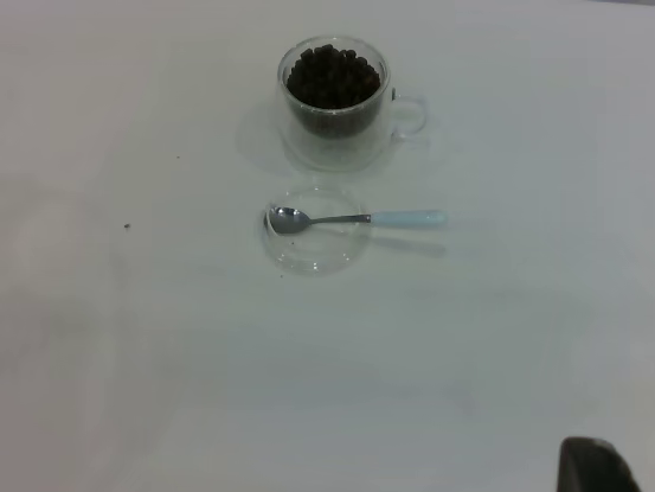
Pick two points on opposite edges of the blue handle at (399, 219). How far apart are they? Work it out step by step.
Physical size ≈ 6.1 cm
Endpoints: (371, 221), (446, 217)
Size in pixels = sqrt((446 - 371)^2 + (221 - 217)^2) = 75 px
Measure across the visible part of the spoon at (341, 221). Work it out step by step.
Physical size ≈ 14.2 cm
Endpoints: (264, 219), (442, 224)
Size in pixels = sqrt((442 - 264)^2 + (224 - 219)^2) = 178 px
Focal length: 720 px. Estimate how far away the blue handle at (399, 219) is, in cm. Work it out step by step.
Depth = focal length * physical size / size in pixels = 720 * 6.1 / 75 = 58.6 cm
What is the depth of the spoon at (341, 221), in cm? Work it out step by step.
Depth = focal length * physical size / size in pixels = 720 * 14.2 / 178 = 57.4 cm
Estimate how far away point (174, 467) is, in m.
0.473
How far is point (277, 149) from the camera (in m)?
0.613
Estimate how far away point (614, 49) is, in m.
0.682
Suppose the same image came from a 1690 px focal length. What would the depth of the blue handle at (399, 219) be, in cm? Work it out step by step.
Depth = focal length * physical size / size in pixels = 1690 * 6.1 / 75 = 137.5 cm
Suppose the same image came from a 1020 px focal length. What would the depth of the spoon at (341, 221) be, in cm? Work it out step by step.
Depth = focal length * physical size / size in pixels = 1020 * 14.2 / 178 = 81.4 cm
